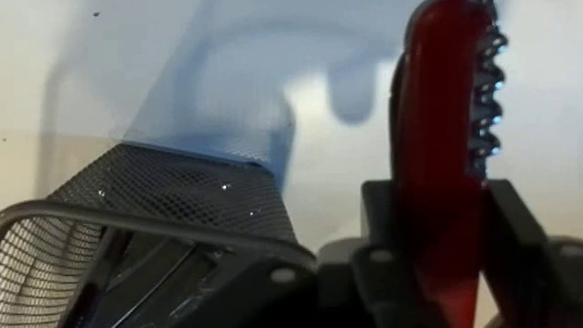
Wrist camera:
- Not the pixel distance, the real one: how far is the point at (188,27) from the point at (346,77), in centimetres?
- 6.8 cm.
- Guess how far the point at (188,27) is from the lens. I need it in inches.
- 10.9 in.
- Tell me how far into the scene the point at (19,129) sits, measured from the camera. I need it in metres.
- 0.289 m.
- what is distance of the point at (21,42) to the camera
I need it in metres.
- 0.277 m.
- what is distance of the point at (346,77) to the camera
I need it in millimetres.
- 286 mm.
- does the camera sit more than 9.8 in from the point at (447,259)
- No.
